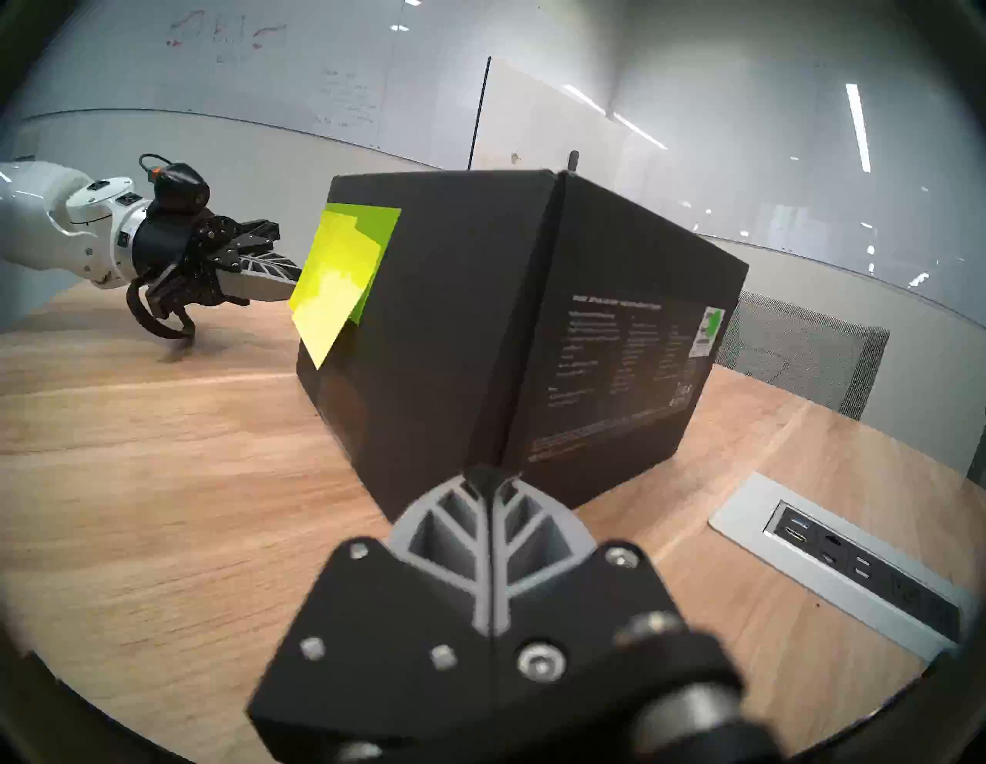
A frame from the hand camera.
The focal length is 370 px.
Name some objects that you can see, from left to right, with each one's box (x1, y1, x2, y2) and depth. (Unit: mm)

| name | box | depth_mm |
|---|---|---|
| whiteboard | [16, 0, 619, 169] | 1737 |
| yellow sticky note | [289, 209, 381, 369] | 223 |
| black cardboard box | [297, 171, 748, 521] | 133 |
| green sticky note | [325, 203, 401, 324] | 194 |
| gray mesh chair | [716, 292, 889, 420] | 639 |

